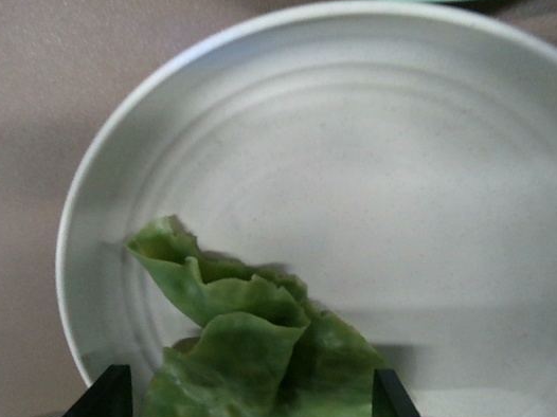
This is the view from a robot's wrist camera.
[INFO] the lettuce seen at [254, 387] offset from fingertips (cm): 0.2 to the right / 0.8 up / 1.6 back
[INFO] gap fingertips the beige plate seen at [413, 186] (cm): 10.0
